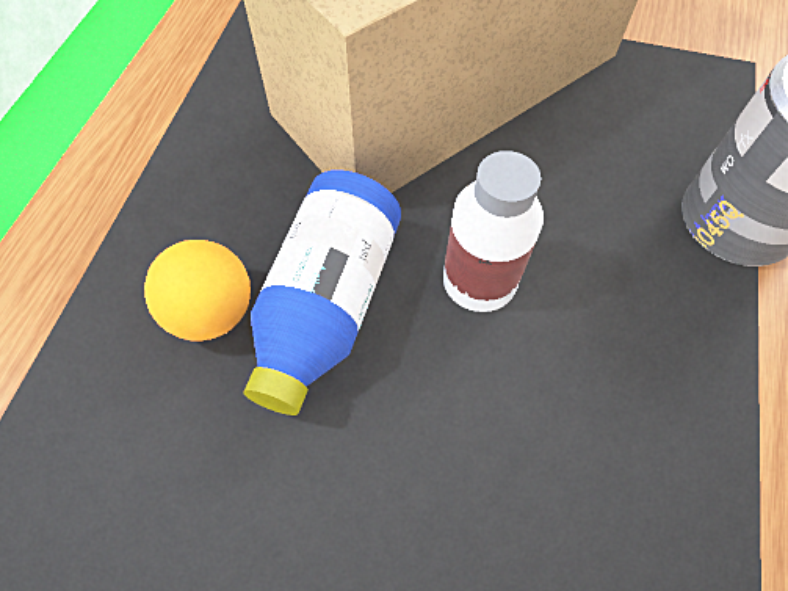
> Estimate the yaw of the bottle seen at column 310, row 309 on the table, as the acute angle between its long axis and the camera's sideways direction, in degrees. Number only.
72
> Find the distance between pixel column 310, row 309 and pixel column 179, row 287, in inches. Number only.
3
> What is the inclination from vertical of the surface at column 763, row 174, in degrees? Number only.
0
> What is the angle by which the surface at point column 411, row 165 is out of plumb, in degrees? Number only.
0
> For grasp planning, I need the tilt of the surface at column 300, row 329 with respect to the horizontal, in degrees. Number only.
34
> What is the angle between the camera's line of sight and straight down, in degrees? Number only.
27
